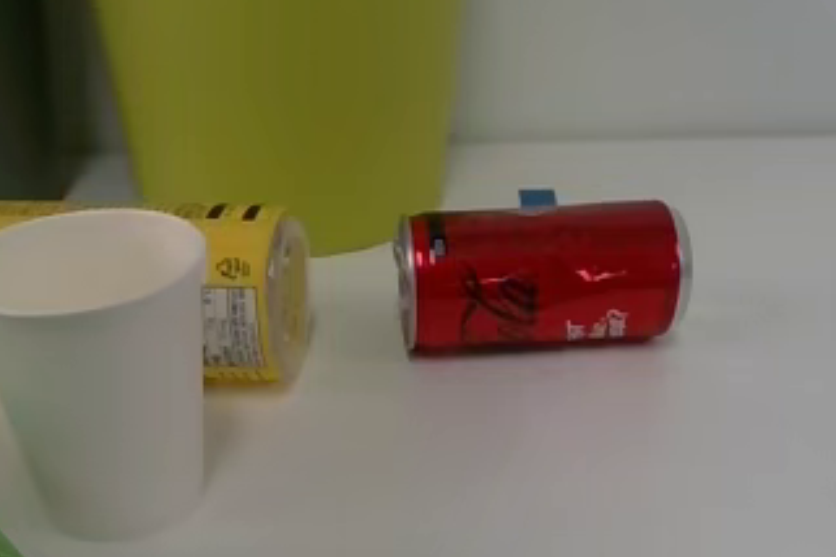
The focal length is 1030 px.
Question: Which side of the frame, right or left, is free of the yellow-label bottle at (259, 271)?
Answer: right

Question: If the white paper cup were pushed straight away from the yellow-label bottle at (259, 271), which way would it move from the camera's view, right or left?
Answer: left

Question: If the camera pans left, will the white paper cup drift toward the middle of the frame?
Answer: yes

